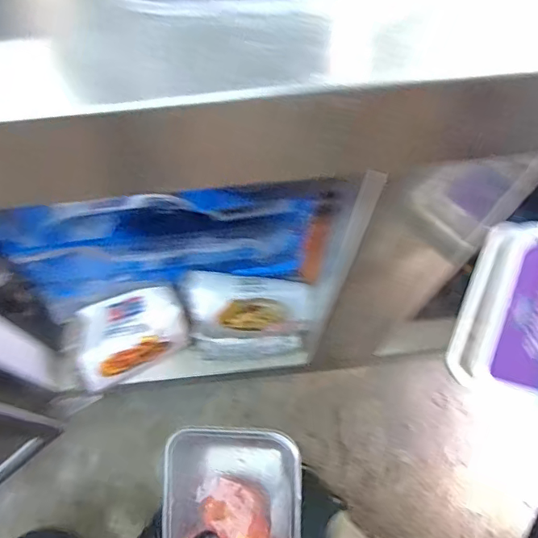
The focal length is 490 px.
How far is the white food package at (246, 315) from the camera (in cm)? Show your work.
Edges: (180, 290), (312, 303)
True size ≈ 18.4 cm
Apparent size = √((312 - 180)² + (303 - 290)²) = 133 px
Depth = focal length · true size / apparent size = 490 · 18.4 / 133 = 67.8 cm
